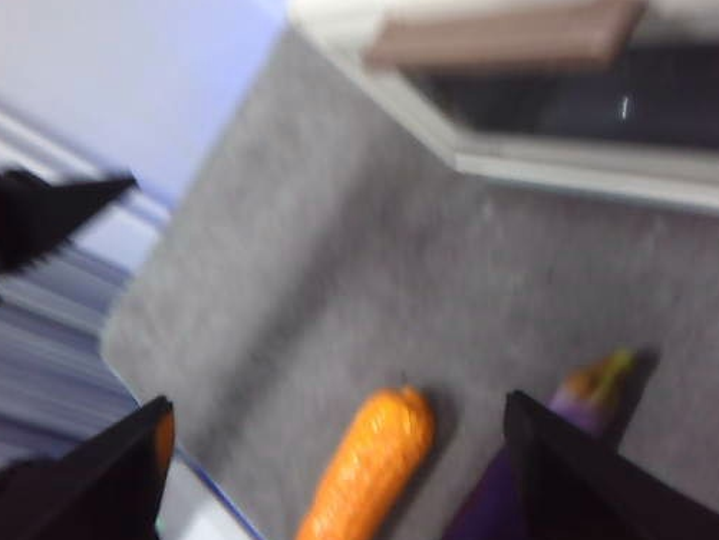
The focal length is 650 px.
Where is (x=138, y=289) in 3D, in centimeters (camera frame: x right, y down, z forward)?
(-27.4, 2.4, 79.6)

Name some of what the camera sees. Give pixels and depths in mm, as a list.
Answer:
- eggplant (500,519): 331 mm

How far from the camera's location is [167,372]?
664 mm

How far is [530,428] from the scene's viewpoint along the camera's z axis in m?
0.106

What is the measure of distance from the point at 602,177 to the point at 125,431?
33.5 centimetres

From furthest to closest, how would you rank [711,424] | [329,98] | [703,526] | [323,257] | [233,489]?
[329,98] > [323,257] > [233,489] > [711,424] > [703,526]

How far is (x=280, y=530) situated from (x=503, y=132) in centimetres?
31.3

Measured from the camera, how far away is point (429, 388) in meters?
0.433

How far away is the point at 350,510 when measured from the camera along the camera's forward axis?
389mm

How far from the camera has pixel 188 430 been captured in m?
0.595

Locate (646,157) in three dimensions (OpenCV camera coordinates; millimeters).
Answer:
(147, -58, 338)

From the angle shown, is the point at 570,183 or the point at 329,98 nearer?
the point at 570,183

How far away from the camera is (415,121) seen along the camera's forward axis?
16.91 inches

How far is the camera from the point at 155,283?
30.36 inches

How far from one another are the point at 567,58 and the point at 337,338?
333 mm

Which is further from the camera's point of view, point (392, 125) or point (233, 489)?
point (392, 125)

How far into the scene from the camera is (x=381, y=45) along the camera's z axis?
0.295 m

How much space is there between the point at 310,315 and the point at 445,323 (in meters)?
0.143
